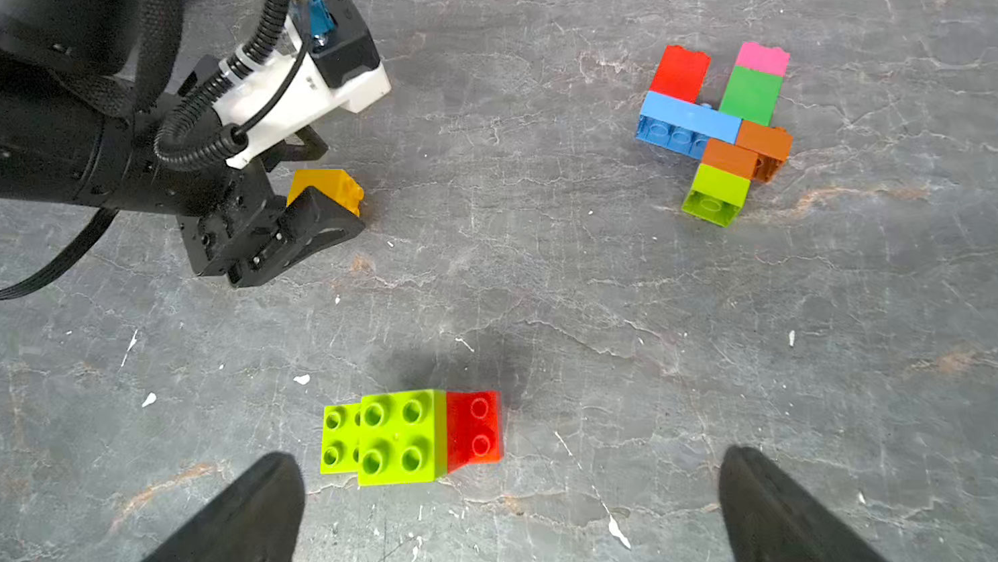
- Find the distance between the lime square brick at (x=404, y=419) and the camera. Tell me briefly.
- Depth: 8.6 inches.
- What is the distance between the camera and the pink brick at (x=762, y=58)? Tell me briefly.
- The pink brick at (x=762, y=58) sits about 12.3 inches away.
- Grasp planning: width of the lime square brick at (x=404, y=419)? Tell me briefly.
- That'd be about 1.7 inches.
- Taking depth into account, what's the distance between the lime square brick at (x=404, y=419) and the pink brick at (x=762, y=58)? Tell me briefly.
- Estimated: 12.3 inches.
